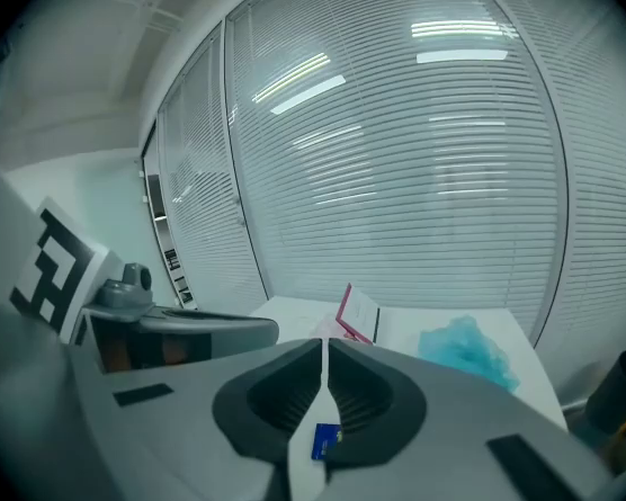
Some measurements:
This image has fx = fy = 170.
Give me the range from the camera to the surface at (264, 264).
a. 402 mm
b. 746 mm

b

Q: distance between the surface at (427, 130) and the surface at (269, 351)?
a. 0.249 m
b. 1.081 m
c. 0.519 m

c

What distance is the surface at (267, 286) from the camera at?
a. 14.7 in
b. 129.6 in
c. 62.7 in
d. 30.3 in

d

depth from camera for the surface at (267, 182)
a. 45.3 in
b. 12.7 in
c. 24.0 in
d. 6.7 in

c

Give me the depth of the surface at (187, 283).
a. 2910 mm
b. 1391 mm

b

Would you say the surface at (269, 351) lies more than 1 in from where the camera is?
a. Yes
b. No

a

